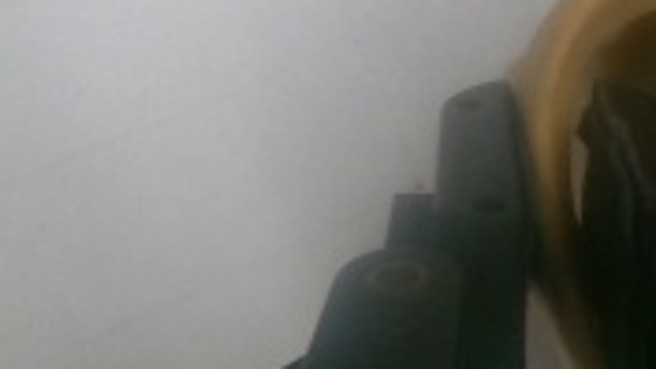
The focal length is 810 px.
What's the camera's distance to point (188,270)?
6.1 in.
Which of these two is further from the camera: point (232,68), point (572,300)?
Point (232,68).
what is distance of point (20,262) to the camera
6.1 in.
